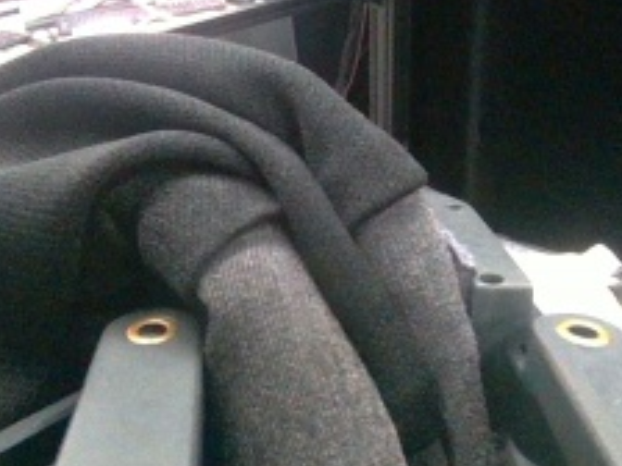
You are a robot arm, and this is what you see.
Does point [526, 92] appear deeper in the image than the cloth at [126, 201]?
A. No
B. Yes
B. Yes
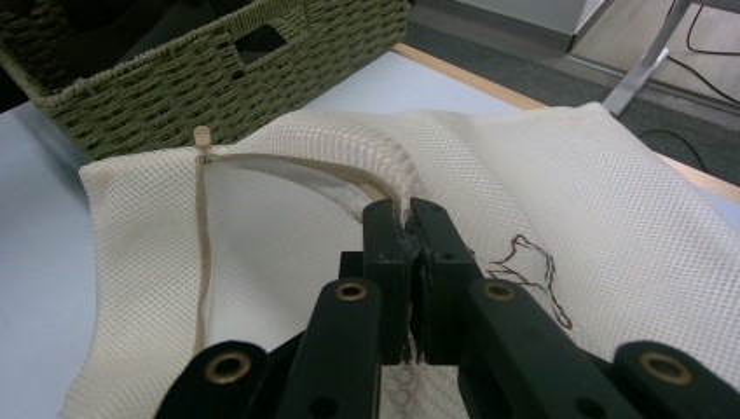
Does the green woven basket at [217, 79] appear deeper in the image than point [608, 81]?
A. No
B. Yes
A. No
